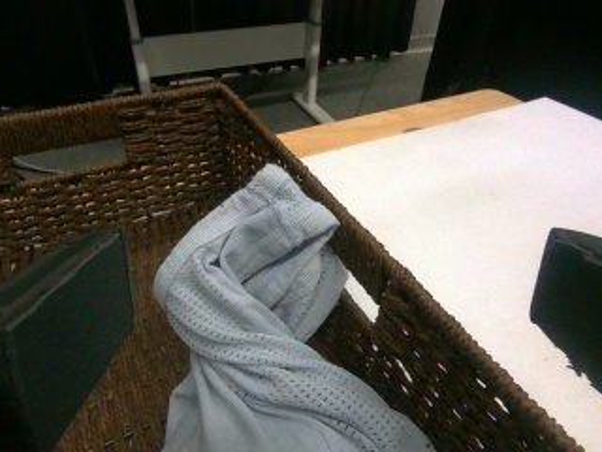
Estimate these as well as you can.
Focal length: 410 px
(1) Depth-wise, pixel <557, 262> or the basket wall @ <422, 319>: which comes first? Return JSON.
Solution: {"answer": "pixel <557, 262>"}
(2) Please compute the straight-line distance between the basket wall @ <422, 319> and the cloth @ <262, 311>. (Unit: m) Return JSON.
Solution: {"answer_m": 0.077}
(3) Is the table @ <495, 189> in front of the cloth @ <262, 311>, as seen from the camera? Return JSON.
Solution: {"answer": false}
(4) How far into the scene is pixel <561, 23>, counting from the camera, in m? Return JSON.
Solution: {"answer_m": 1.049}
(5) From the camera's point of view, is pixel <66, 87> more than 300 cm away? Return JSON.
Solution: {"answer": false}
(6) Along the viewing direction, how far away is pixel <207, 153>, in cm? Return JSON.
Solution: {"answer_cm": 36.4}
